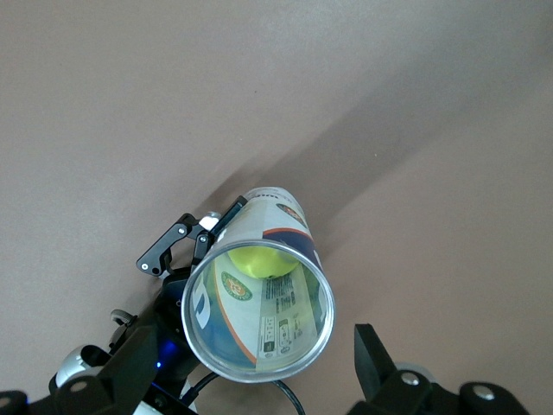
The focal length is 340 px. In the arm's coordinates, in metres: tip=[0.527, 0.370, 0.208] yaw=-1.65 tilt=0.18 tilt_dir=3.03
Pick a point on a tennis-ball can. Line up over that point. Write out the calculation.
Tennis-ball can: at (257, 307)
Spot straight below the gripper: (263, 257)
Error right in the image: about -0.003 m
Error up in the image: about -0.025 m
Image right, in the arm's axes = (cos(yaw), sin(yaw)) = (cos(-1.65), sin(-1.65)) = (-0.079, -0.997)
Image up, in the arm's axes = (-sin(yaw), cos(yaw)) = (0.997, -0.079)
Move = error right * image right + error up * image up = -0.003 * (-0.079, -0.997) + (-0.025) * (0.997, -0.079) = (-0.025, 0.005) m
New position = tip + move = (0.527, 0.370) + (-0.025, 0.005) = (0.502, 0.375) m
Length of the move = sqrt((-0.025)^2 + 0.005^2) = 0.025 m
Lined up before moving (within 0.02 m)? 0.025 >= 0.02, so no
